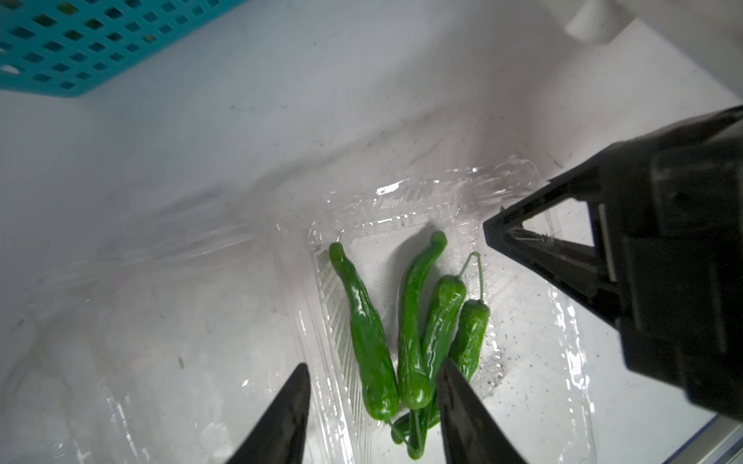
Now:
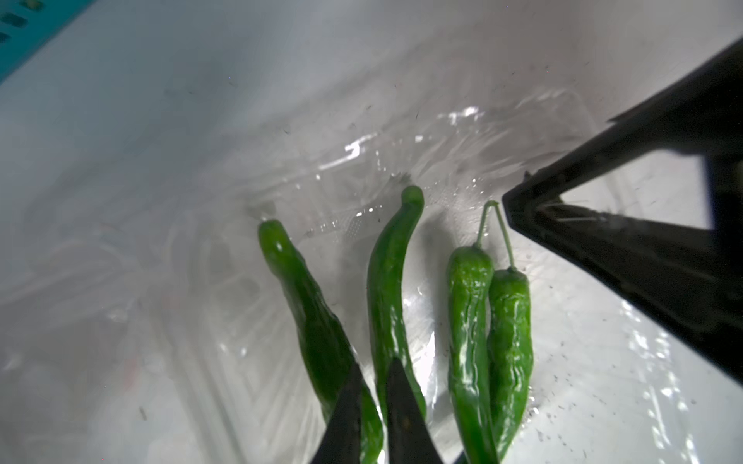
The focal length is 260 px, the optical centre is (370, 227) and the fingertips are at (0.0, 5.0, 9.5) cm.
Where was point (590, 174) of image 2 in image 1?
[537, 209]
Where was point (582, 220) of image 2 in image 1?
[531, 240]
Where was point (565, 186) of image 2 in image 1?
[523, 217]
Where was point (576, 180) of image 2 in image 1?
[530, 213]
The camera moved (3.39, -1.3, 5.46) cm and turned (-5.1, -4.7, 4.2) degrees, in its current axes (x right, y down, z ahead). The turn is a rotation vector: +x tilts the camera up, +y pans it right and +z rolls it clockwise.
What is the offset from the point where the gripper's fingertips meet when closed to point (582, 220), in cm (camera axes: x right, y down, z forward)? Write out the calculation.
Same point in image 1: (531, 240)
Lens distortion: small
With the camera's turn undone = (531, 240) rotated by (5.1, 4.7, -4.2) degrees = (562, 204)
Shift in x = 562 - 582 = -20 px
Pixels from centre = 562 - 370 = 192 px
Depth = (focal length × move right - pixels from centre × move ahead) / shift = (260 × 3.39 - 192 × 5.46) / (-20) = (881.4 - 1048.32) / (-20) = -166.92 / (-20) = 8.3 cm
Right of the camera = (x - centre x) × depth / focal length = (582 - 370) × 8.3 / 260 = 6.8 cm
Down from the camera = (y - centre y) × depth / focal length = (220 - 227) × 8.3 / 260 = -0.2 cm
Offset = (right, down, depth) - fingertips = (6.8, -0.2, 8.3) - (0.0, 5.0, 9.5) = (6.8, -5.2, -1.2) cm
Between the fingers? no
